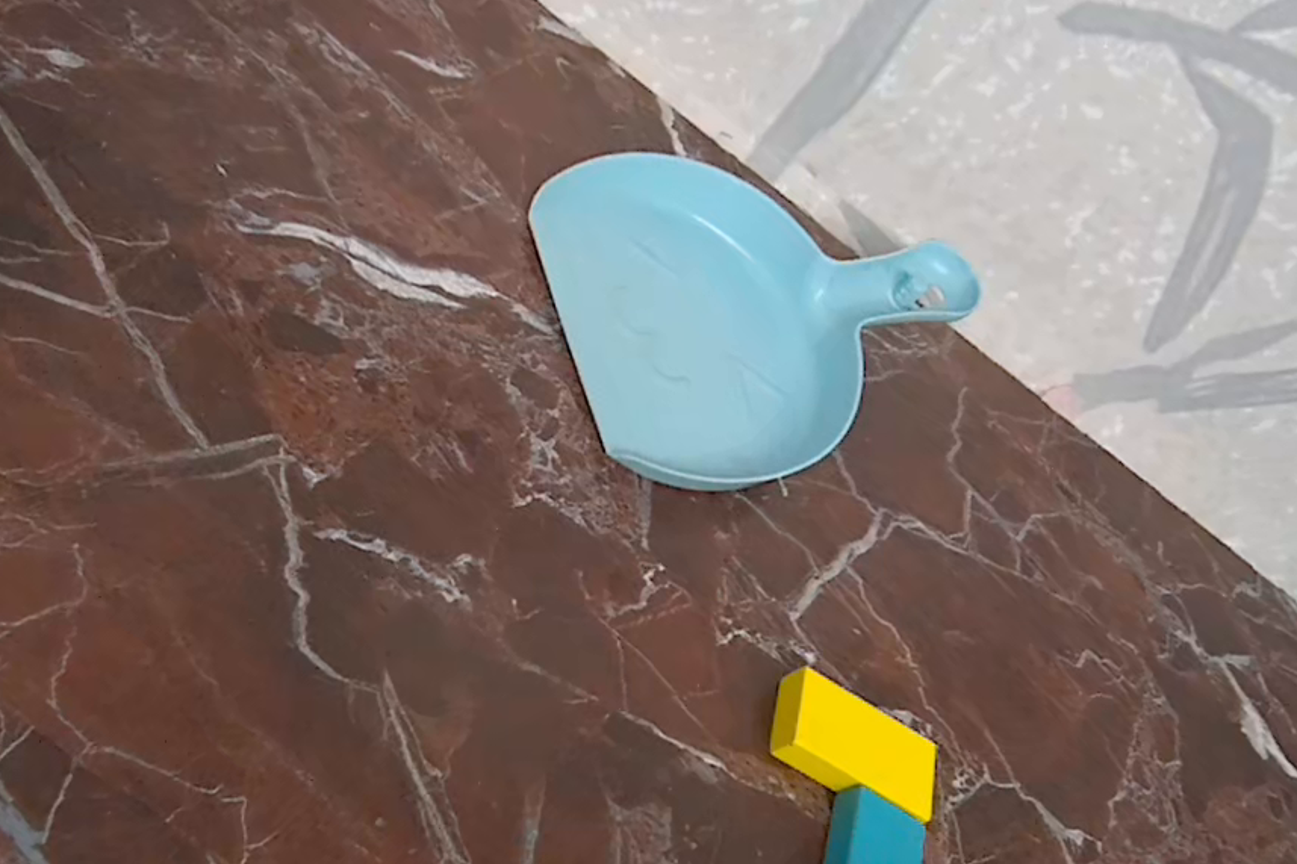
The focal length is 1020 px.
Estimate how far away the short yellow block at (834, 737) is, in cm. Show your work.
Physical span ≈ 6.6 cm
Opposite edges: (776, 704), (934, 794)
Span in pixels = √((934 - 776)² + (794 - 704)²) = 182 px
Distance = focal length × physical span / span in pixels = 1020 × 6.6 / 182 = 37.0 cm
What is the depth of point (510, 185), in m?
0.43
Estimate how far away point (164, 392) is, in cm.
32.1
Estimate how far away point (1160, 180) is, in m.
0.46
